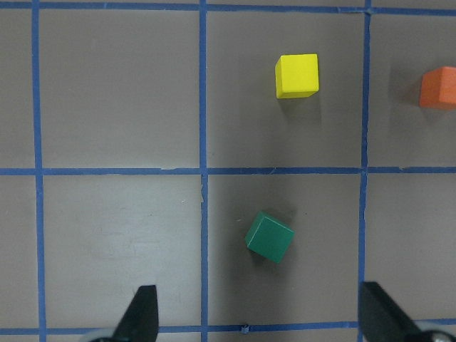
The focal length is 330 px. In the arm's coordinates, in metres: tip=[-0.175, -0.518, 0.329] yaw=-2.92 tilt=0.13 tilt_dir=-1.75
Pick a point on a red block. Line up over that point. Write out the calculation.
Red block: pixel (437, 95)
Where the gripper would land: (229, 211)
Error right in the image ≈ 0.290 m
Error up in the image ≈ 0.158 m
Image right, in the arm's axes = (cos(yaw), sin(yaw)) = (cos(-2.92), sin(-2.92)) = (-0.976, -0.220)
Image up, in the arm's axes = (-sin(yaw), cos(yaw)) = (0.220, -0.976)
Move = error right × image right + error up × image up = 0.290 × (-0.976, -0.220) + 0.158 × (0.220, -0.976) = (-0.248, -0.218) m
Target = tip + move = (-0.175, -0.518) + (-0.248, -0.218) = (-0.423, -0.736) m
Distance to move = √((-0.248)² + (-0.218)²) = 0.330 m
Lined up already (within 0.02 m)? 0.330 ≥ 0.02, so no
